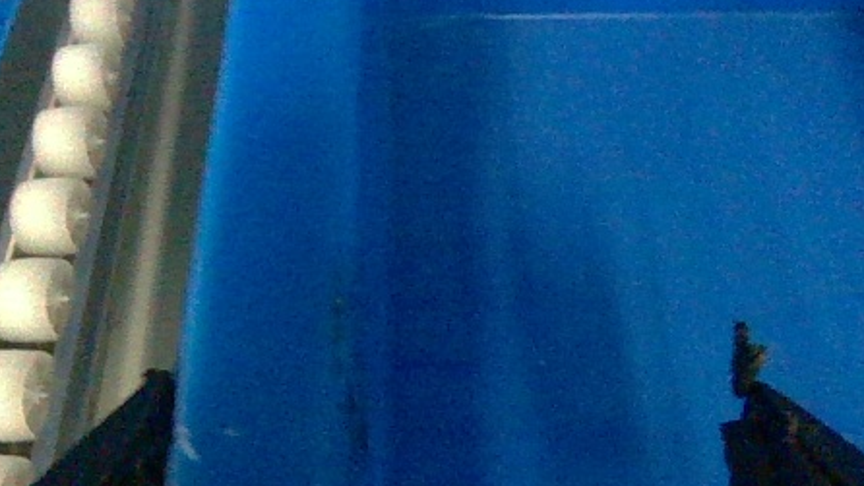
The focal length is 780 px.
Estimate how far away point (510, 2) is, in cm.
29.1
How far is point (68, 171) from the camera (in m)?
0.306
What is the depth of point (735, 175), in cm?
26.9
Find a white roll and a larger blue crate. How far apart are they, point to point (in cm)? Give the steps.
White roll: pixel (28, 295), depth ~ 26.7 cm
Larger blue crate: pixel (617, 49), depth ~ 29.1 cm
Offset in the image plane ~ 22.7 cm
Depth offset = 29.1 - 26.7 = 2.4 cm
Total distance = sqrt(offset in the image plane**2 + depth offset**2) = sqrt(22.7**2 + 2.4**2) = 22.8 cm
